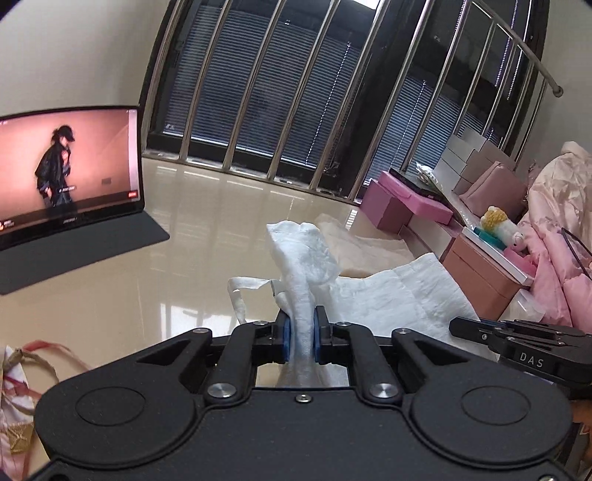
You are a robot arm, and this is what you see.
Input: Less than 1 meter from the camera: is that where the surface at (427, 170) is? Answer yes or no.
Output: Yes
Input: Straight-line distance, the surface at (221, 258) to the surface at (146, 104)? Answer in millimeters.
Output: It's about 555 millimeters.
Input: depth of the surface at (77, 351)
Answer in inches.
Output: Approximately 7.1 inches.
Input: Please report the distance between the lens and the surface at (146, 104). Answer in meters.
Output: I'd estimate 0.605 meters.
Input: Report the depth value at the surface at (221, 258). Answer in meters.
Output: I'd say 0.396 meters.
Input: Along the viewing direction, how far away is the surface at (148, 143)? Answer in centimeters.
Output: It's about 68.5 centimeters away.
